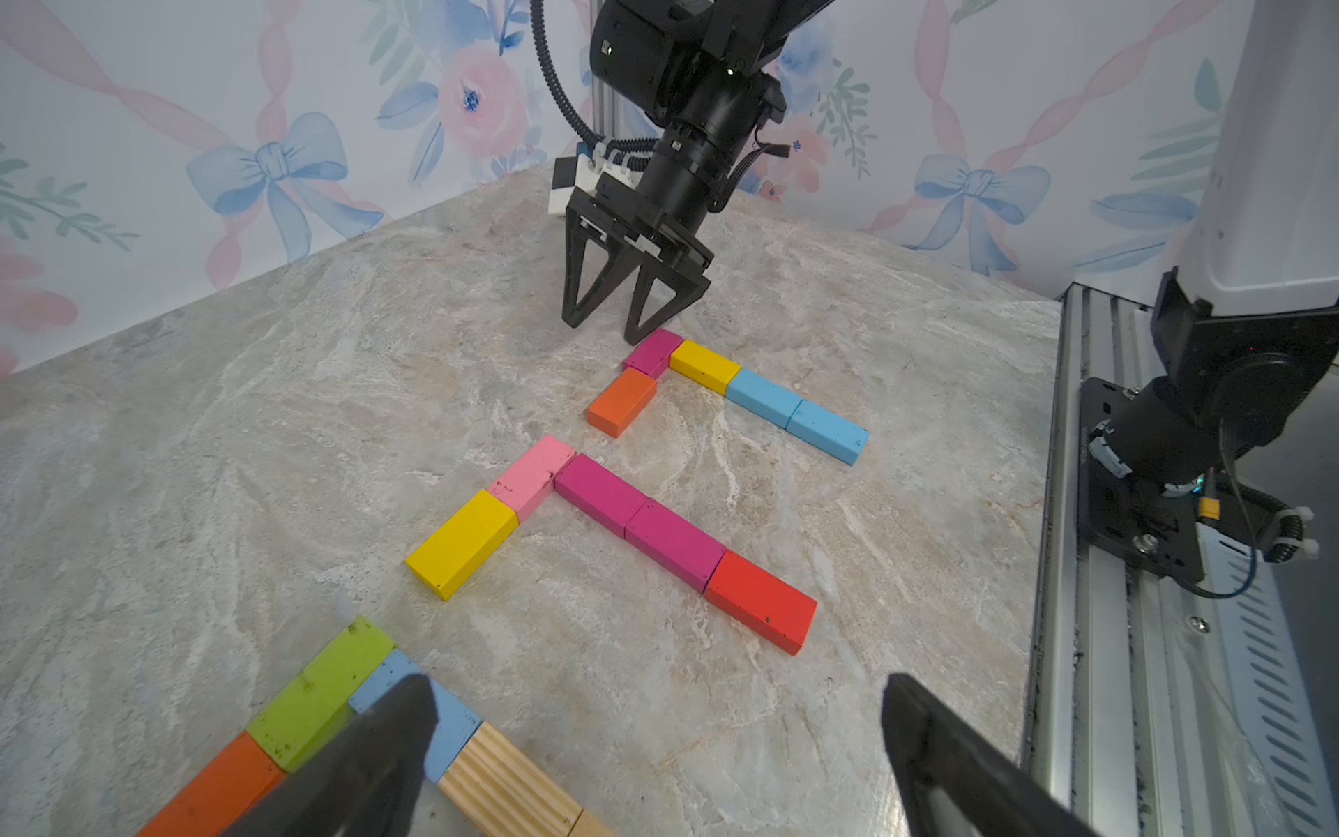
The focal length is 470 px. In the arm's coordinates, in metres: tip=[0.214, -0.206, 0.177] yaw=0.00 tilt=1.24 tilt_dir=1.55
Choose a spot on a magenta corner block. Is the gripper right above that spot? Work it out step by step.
Magenta corner block: pixel (651, 350)
Spot straight below the gripper: (641, 814)
Offset right in the picture ≈ 0.001 m
Offset up in the picture ≈ 0.304 m
Picture right, in the arm's axes = (cos(yaw), sin(yaw)) = (cos(0.00), sin(0.00)) = (1.000, 0.000)
Picture up, in the arm's axes = (-sin(yaw), cos(yaw)) = (0.000, 1.000)
Move = offset right × picture right + offset up × picture up = 0.001 × (1.000, 0.000) + 0.304 × (0.000, 1.000) = (0.001, 0.304) m
New position = tip + move = (0.214, -0.206) + (0.001, 0.304) = (0.215, 0.098) m
Length of the move = √(0.001² + 0.304²) = 0.304 m
Lined up (within 0.02 m)? 0.304 ≥ 0.02, so no
